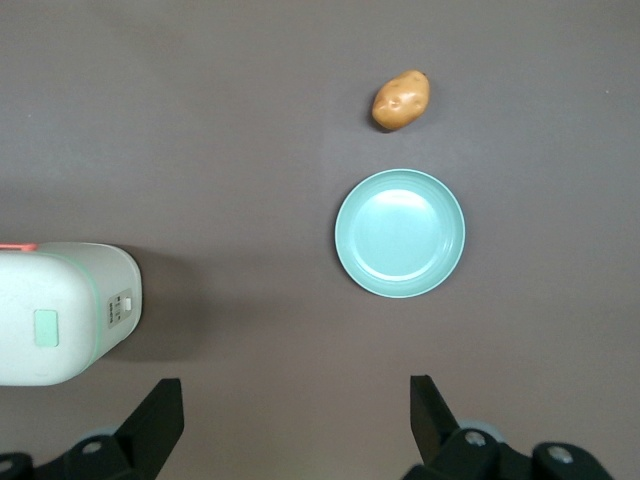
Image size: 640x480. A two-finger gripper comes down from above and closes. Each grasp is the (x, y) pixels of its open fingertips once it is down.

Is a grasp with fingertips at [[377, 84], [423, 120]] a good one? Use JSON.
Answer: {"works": true}

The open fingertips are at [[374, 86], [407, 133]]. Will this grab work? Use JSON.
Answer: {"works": true}

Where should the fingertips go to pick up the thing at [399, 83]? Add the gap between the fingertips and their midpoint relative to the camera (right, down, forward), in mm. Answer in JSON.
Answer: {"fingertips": [[382, 79], [418, 126]], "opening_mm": 86, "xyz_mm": [113, -204, 568]}

